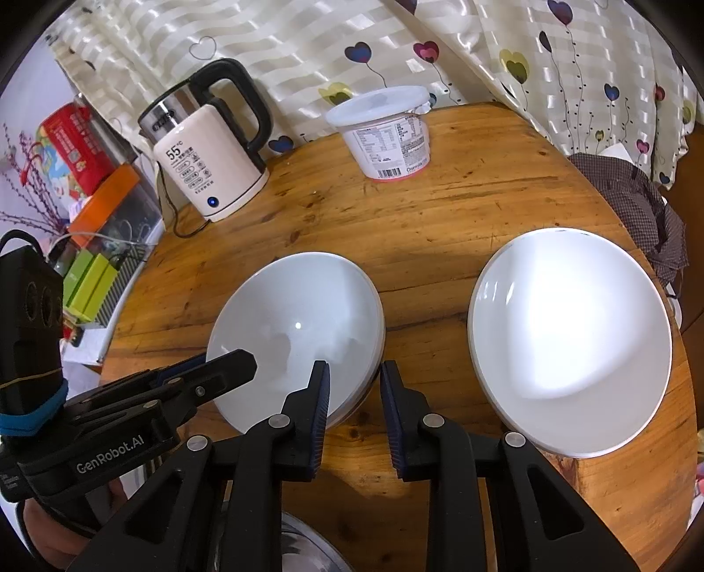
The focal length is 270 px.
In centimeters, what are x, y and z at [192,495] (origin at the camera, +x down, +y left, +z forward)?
(4.7, 3.8, 4.4)

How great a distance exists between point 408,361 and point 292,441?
11.0 cm

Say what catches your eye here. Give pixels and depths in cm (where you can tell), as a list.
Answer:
- checked cloth (639, 206)
- steel bowl (299, 545)
- white electric kettle (206, 163): 32.3 cm
- white bowl (299, 316): 18.0 cm
- lidded plastic tub (386, 136): 23.0 cm

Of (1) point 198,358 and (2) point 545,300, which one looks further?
(1) point 198,358

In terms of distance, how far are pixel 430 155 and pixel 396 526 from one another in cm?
36.2

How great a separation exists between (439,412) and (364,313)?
7.4cm

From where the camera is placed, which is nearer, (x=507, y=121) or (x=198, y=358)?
(x=198, y=358)

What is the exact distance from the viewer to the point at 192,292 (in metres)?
0.312

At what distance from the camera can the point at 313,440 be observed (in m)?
0.074

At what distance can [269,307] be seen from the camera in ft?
0.584

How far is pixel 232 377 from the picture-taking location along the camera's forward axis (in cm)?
12.9

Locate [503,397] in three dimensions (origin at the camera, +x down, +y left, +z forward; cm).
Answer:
(3.7, -5.7, 8.6)

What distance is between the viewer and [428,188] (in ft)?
0.837

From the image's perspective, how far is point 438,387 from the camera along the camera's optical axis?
152 millimetres

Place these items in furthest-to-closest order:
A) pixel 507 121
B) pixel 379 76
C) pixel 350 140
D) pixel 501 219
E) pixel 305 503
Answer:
pixel 379 76 > pixel 507 121 > pixel 350 140 > pixel 501 219 > pixel 305 503

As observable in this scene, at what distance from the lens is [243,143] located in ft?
1.166

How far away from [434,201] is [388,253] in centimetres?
7.6

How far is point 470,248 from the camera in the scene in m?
0.198
